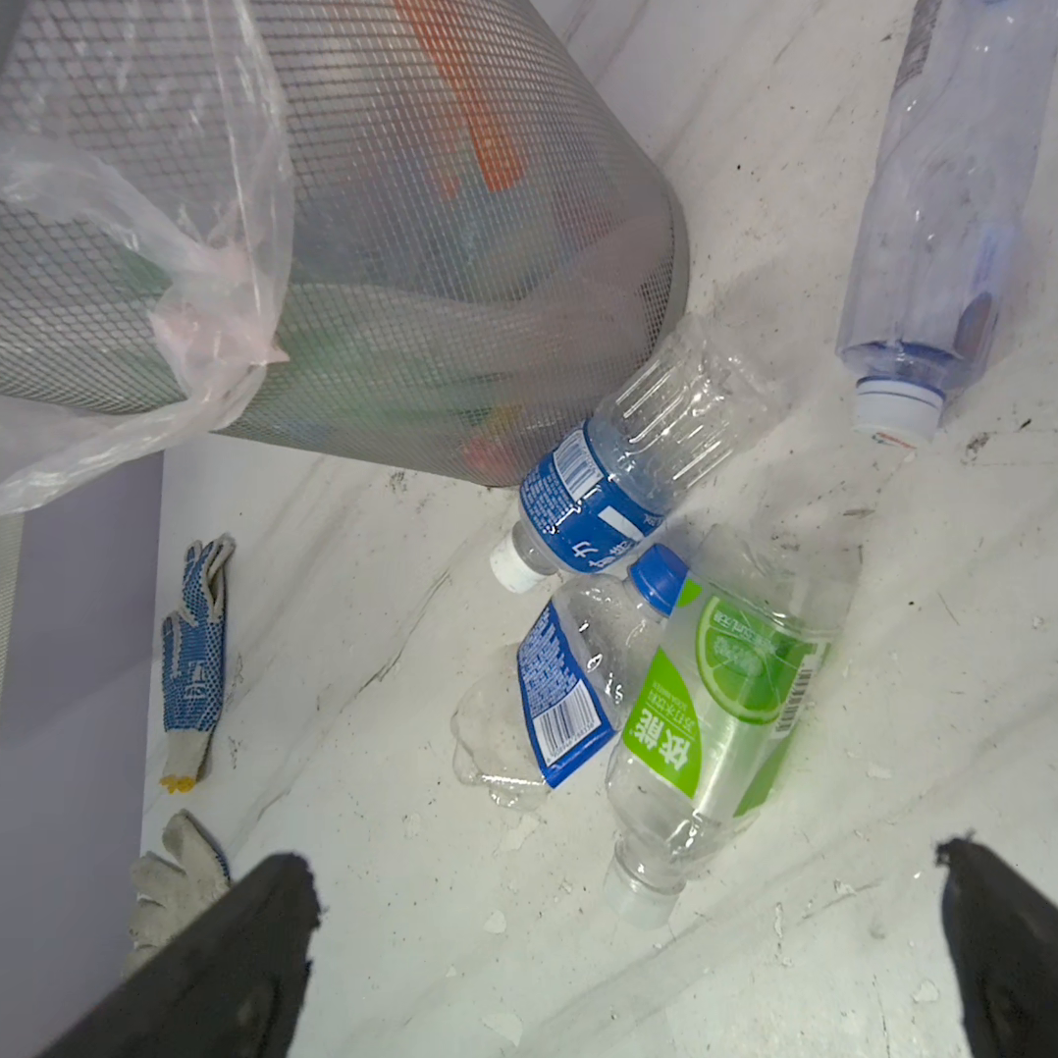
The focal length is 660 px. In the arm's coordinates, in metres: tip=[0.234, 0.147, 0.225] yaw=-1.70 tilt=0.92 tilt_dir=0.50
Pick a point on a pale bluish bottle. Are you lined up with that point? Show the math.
Pale bluish bottle: pixel (939, 230)
Where the gripper would land, going straight down: (941, 742)
Error right in the picture ≈ 0.029 m
Error up in the picture ≈ 0.175 m
Picture right, in the arm's axes = (cos(yaw), sin(yaw)) = (cos(-1.70), sin(-1.70)) = (-0.129, -0.992)
Picture up, in the arm's axes = (-sin(yaw), cos(yaw)) = (0.992, -0.129)
Move = error right * picture right + error up * picture up = 0.029 * (-0.129, -0.992) + 0.175 * (0.992, -0.129) = (0.170, -0.051) m
Target = tip + move = (0.234, 0.147) + (0.170, -0.051) = (0.404, 0.096) m
Distance to move = sqrt(0.170^2 + (-0.051)^2) = 0.177 m
Lined up (within 0.02 m)? 0.177 >= 0.02, so no
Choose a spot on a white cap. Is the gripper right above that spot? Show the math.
White cap: pixel (894, 409)
Where the gripper would land, going straight down: (941, 742)
Error right in the picture ≈ 0.005 m, after correcting for the viewing angle (in raw pixels, the point is left of the landing spot)
Error up in the picture ≈ 0.117 m
Picture right, in the arm's axes = (cos(yaw), sin(yaw)) = (cos(-1.70), sin(-1.70)) = (-0.129, -0.992)
Picture up, in the arm's axes = (-sin(yaw), cos(yaw)) = (0.992, -0.129)
Move = error right * picture right + error up * picture up = 0.005 * (-0.129, -0.992) + 0.117 * (0.992, -0.129) = (0.115, -0.020) m
Target = tip + move = (0.234, 0.147) + (0.115, -0.020) = (0.349, 0.127) m
Distance to move = sqrt(0.115^2 + (-0.020)^2) = 0.117 m
Lined up (within 0.02 m)? 0.117 >= 0.02, so no
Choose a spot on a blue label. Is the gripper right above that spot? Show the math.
Blue label: pixel (593, 524)
Where the gripper would land, going straight down: (941, 742)
Error right in the picture ≈ -0.129 m
Error up in the picture ≈ 0.089 m
Picture right, in the arm's axes = (cos(yaw), sin(yaw)) = (cos(-1.70), sin(-1.70)) = (-0.129, -0.992)
Picture up, in the arm's axes = (-sin(yaw), cos(yaw)) = (0.992, -0.129)
Move = error right * picture right + error up * picture up = -0.129 * (-0.129, -0.992) + 0.089 * (0.992, -0.129) = (0.105, 0.116) m
Target = tip + move = (0.234, 0.147) + (0.105, 0.116) = (0.339, 0.263) m
Distance to move = sqrt(0.105^2 + 0.116^2) = 0.156 m
Lined up (within 0.02 m)? 0.156 >= 0.02, so no
